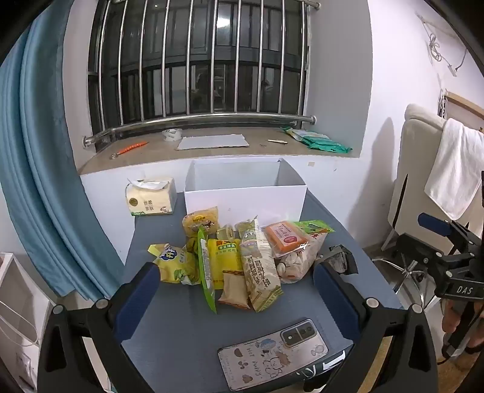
Suppose the yellow pouch at pixel column 177, row 264 is to be moved into the phone at pixel column 268, row 358's column of the photo. Is the needed shift toward the right?
1. no
2. yes
=> 2. yes
Suppose a detector swapped the horizontal pixel positions of the windowsill at pixel column 158, row 149 and the phone at pixel column 268, row 358, with x growing rightward. Would the x-value it gives the phone at pixel column 268, row 358 be too small or too large?
1. too small
2. too large
=> 1. too small
If you read the image row by row starting at the top edge, which of the windowsill at pixel column 158, row 149 or the yellow pouch at pixel column 177, row 264 comes up first?
1. the yellow pouch
2. the windowsill
=> 2. the windowsill
If detections are sorted by top-left-origin y in ascending order, which comes first, the yellow pouch at pixel column 177, row 264 or the windowsill at pixel column 158, row 149?
1. the yellow pouch
2. the windowsill
=> 2. the windowsill
